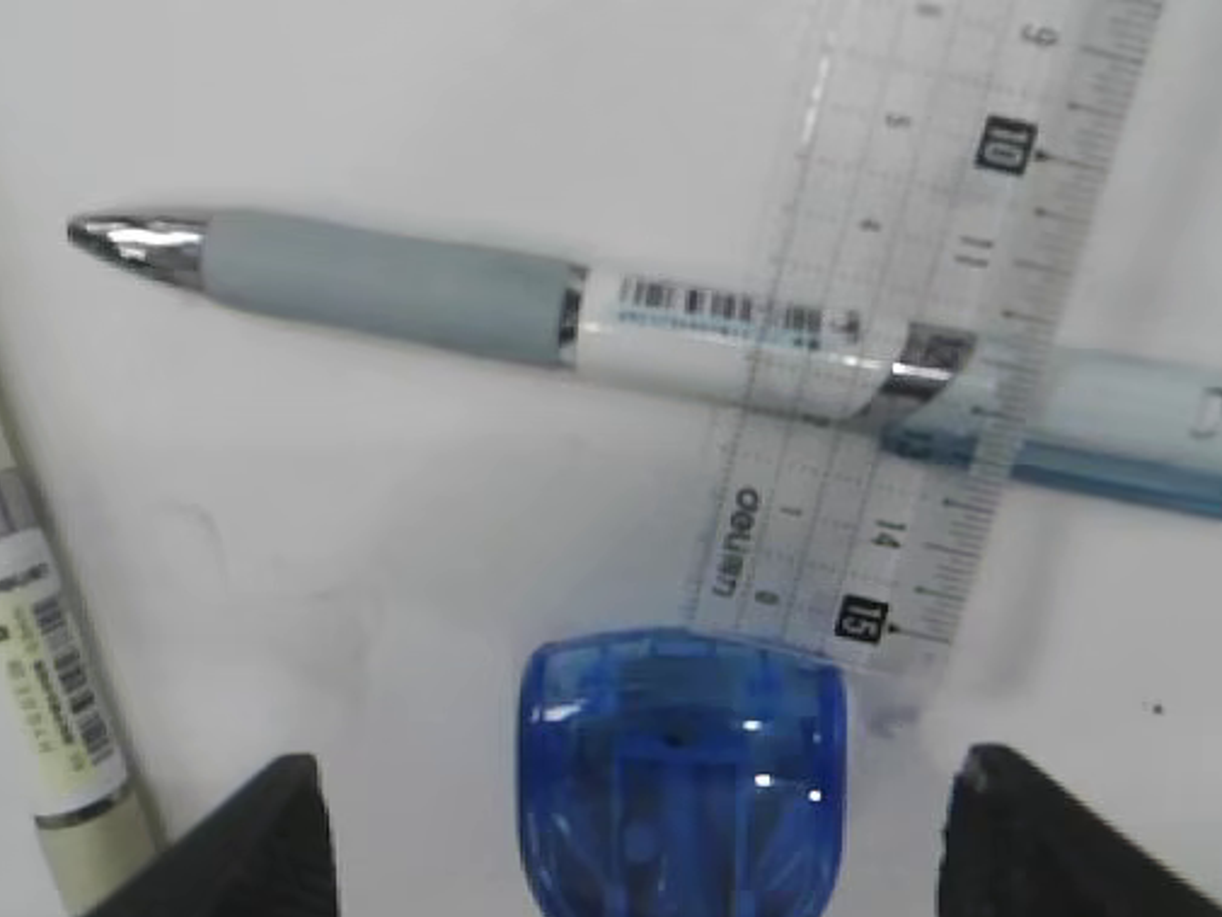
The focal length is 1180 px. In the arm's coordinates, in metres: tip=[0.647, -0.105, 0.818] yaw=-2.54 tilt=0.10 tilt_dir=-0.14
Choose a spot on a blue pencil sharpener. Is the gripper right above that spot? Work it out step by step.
Blue pencil sharpener: at (686, 806)
Going straight down, the gripper lands at: (635, 734)
Gap right in the picture: about 0.006 m
Gap up in the picture: about -0.009 m
Picture right, in the arm's axes = (cos(yaw), sin(yaw)) = (cos(-2.54), sin(-2.54)) = (-0.824, -0.566)
Picture up, in the arm's axes = (-sin(yaw), cos(yaw)) = (0.566, -0.824)
Move = gap right * picture right + gap up * picture up = 0.006 * (-0.824, -0.566) + (-0.009) * (0.566, -0.824) = (-0.010, 0.004) m
Target = tip + move = (0.647, -0.105) + (-0.010, 0.004) = (0.637, -0.101) m
Distance to move = sqrt((-0.010)^2 + 0.004^2) = 0.011 m
Lined up (within 0.02 m)? 0.011 < 0.02, so yes
